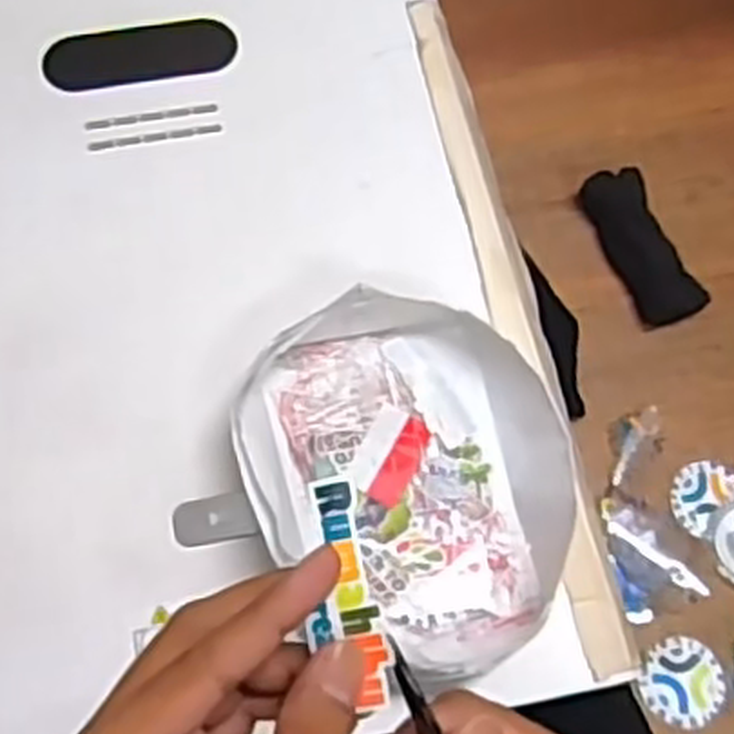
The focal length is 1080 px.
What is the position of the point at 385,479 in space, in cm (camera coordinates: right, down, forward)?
(0.9, 5.9, 57.5)

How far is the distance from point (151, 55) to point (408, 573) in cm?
36.0

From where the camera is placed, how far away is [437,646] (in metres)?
0.55

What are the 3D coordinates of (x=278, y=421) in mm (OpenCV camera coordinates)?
(-48, 29, 587)

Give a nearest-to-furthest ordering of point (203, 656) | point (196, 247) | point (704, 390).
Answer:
point (203, 656) → point (196, 247) → point (704, 390)

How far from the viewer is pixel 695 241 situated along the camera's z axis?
2.772ft

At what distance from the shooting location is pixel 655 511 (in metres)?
0.77

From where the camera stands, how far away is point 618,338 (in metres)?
0.82

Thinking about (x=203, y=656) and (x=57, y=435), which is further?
(x=57, y=435)

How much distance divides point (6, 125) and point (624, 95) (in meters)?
0.51

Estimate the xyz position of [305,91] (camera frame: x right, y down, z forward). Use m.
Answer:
(-0.039, -0.174, 0.669)

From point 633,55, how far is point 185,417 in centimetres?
54.9

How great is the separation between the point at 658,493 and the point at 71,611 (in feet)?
1.38

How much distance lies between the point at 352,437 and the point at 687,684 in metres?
0.31

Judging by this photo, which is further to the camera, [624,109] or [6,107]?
[624,109]

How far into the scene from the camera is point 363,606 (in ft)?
1.07

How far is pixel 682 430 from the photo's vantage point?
800 millimetres

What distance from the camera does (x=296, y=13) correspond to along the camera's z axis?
2.258 ft

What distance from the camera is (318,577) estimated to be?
32.0cm

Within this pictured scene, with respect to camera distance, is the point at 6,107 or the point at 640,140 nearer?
the point at 6,107

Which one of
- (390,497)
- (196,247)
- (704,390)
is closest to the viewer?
(390,497)

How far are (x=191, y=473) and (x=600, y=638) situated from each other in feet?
0.76

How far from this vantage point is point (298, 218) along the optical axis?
0.64 metres
